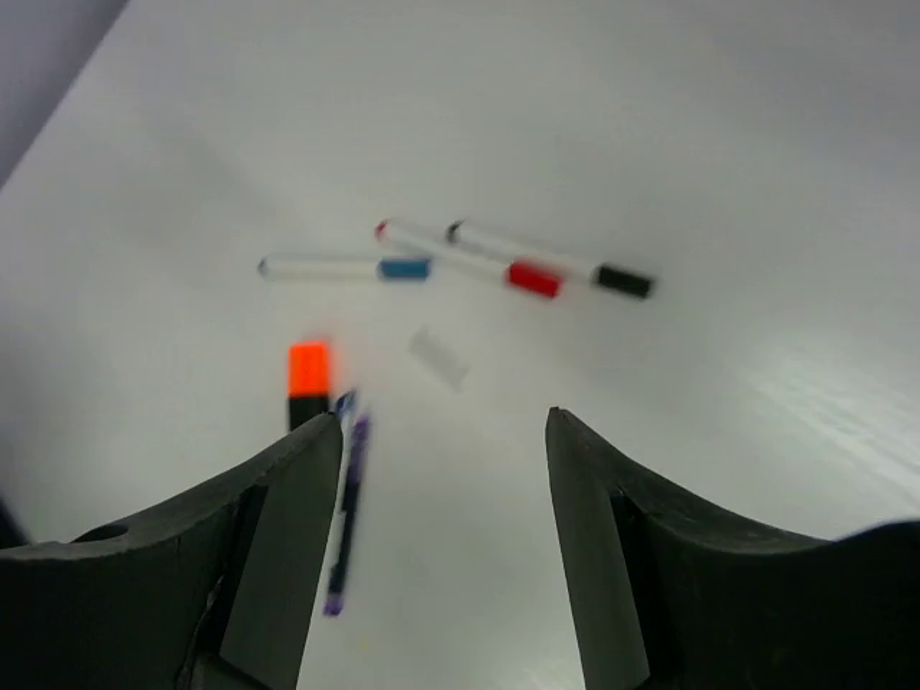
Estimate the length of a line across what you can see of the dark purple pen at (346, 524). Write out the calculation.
Real size ≈ 11.5 cm
Opposite edges: (332, 615), (364, 415)
Size in the image = sqrt((364 - 332)^2 + (615 - 415)^2) = 203 px
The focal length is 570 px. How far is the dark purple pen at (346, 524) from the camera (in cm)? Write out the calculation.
Depth = focal length * real size / size in the image = 570 * 11.5 / 203 = 32.3 cm
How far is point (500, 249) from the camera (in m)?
0.32
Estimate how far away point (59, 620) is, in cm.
5.0
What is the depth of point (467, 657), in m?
0.29
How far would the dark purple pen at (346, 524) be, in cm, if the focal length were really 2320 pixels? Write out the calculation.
Depth = focal length * real size / size in the image = 2320 * 11.5 / 203 = 131.4 cm
